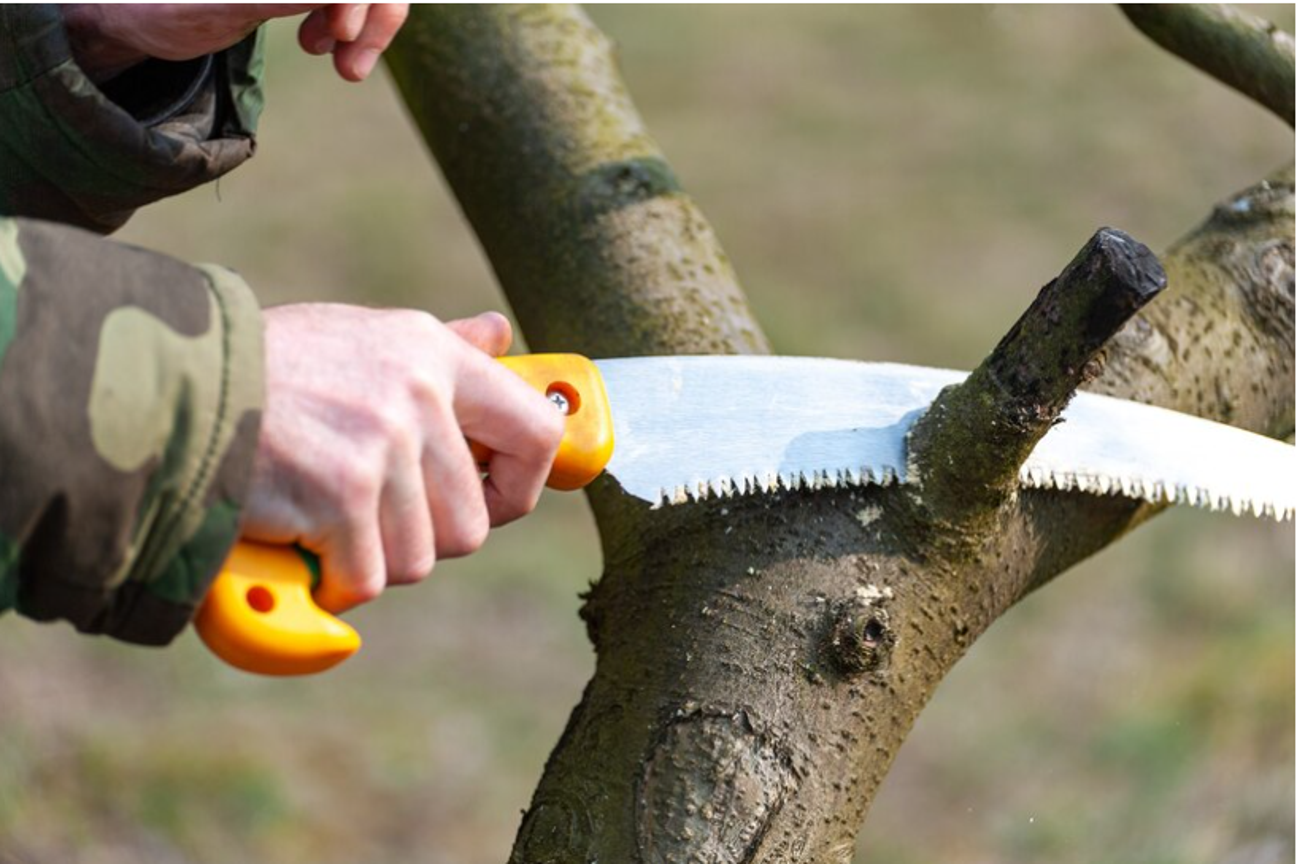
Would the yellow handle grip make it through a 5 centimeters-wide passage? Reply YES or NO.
YES

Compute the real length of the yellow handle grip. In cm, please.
13.5

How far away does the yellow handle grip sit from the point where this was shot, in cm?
63.7

